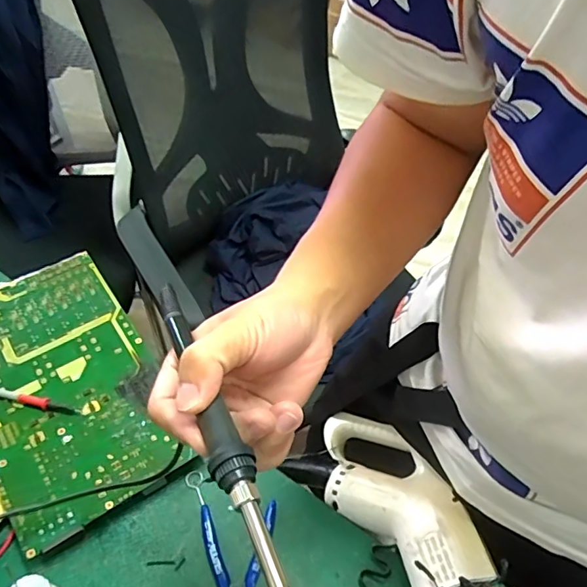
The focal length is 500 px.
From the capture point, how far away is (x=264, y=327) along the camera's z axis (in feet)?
0.90

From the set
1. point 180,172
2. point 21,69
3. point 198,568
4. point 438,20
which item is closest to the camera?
point 438,20

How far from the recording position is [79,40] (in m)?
1.25

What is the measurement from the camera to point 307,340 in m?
0.30

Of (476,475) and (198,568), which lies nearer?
(476,475)

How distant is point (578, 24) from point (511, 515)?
1.268ft

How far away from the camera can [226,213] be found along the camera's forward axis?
1105 mm

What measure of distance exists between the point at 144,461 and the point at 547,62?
496 millimetres

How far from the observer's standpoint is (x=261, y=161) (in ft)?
3.68

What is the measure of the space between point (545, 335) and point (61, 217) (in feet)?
4.31

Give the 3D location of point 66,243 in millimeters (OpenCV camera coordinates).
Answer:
(-610, -129, 1393)

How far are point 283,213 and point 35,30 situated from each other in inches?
27.24

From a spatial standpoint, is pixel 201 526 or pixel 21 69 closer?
pixel 201 526

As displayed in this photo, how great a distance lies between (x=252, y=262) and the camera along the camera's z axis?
1.10 metres

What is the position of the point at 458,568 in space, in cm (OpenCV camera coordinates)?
(14.7, 24.6, 43.0)

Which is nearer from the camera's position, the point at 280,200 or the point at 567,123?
the point at 567,123

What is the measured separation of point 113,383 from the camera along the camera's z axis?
0.59 meters

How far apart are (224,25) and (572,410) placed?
947mm

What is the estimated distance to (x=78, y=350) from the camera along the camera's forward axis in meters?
0.62

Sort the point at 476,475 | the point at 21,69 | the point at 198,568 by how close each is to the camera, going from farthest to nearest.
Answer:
the point at 21,69
the point at 198,568
the point at 476,475

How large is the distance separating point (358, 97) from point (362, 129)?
2.44m

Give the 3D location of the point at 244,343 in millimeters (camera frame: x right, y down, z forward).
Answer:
(-25, 27, 265)

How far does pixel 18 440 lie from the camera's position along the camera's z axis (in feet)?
1.80
